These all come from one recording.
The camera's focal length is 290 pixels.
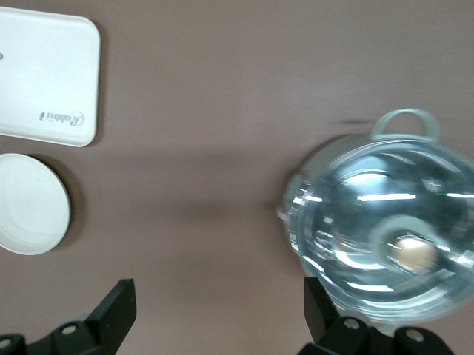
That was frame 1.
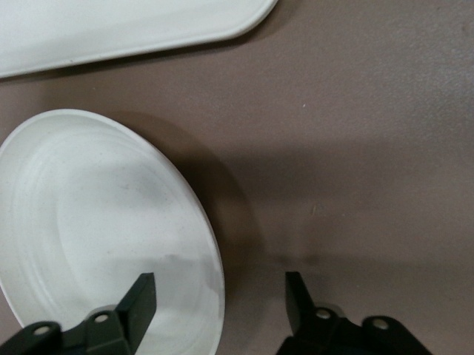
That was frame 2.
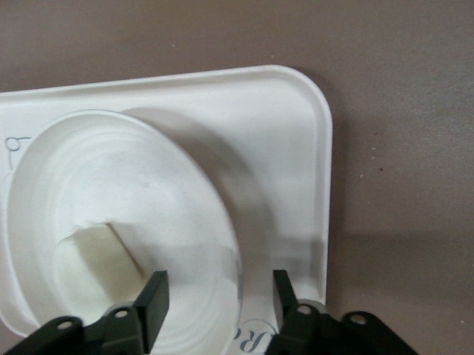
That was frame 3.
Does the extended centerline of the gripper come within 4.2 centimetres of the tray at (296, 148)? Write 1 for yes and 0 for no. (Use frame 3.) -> 0
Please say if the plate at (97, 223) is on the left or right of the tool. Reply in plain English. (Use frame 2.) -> From what I can see, left.
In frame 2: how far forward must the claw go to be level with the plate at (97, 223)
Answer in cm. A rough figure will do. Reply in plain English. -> I'd say 4 centimetres.
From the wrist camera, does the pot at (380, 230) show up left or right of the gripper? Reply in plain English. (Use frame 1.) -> Right.
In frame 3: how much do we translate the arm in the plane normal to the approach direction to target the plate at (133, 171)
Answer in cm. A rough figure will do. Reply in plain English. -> Move 6 centimetres left and 6 centimetres up.
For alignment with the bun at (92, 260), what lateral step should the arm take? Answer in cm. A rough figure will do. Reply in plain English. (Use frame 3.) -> 9 centimetres left to line up with the bun at (92, 260).
